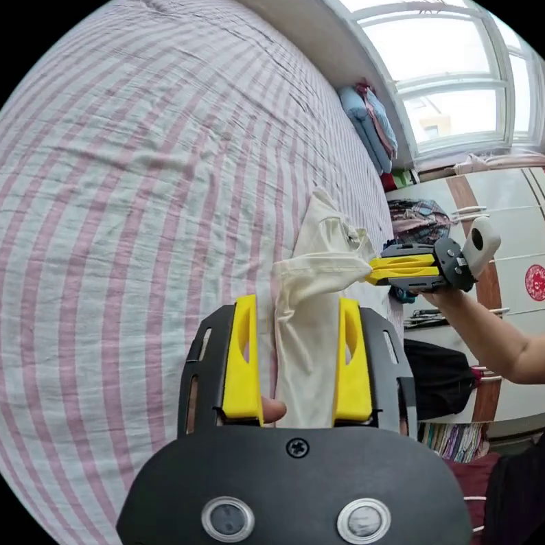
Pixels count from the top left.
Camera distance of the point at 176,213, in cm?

Somewhere near 22.9 centimeters.

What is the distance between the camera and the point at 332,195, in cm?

58.2 centimeters.

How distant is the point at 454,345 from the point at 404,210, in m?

roughly 1.684 meters

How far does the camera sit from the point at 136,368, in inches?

The camera is 6.1 inches from the point at 136,368.

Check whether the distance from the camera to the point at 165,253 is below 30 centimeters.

Yes

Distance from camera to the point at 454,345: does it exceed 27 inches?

Yes

